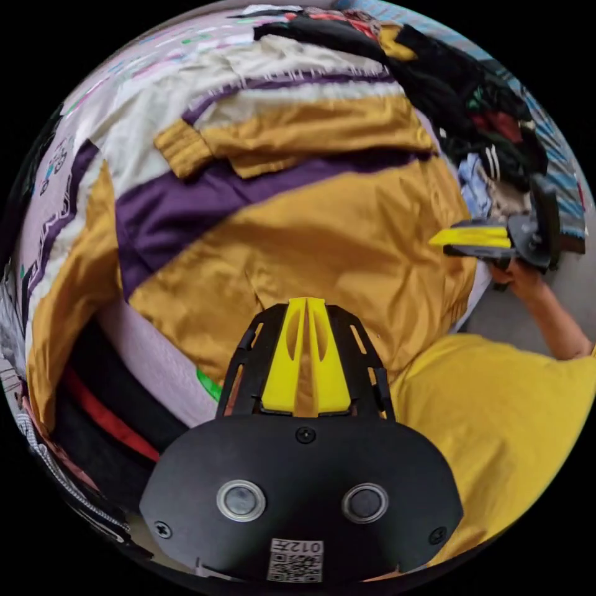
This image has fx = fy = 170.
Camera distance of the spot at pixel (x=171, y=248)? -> I'd estimate 182 mm.
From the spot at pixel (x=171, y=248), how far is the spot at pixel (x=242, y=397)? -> About 216 mm.
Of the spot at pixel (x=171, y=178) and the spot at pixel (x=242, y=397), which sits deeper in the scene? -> The spot at pixel (x=171, y=178) lies farther out.
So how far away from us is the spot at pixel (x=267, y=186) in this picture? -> 205 mm, roughly.
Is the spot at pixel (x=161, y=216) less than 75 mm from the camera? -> No
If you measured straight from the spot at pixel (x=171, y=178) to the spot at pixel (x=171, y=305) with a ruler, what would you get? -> Looks like 183 mm.
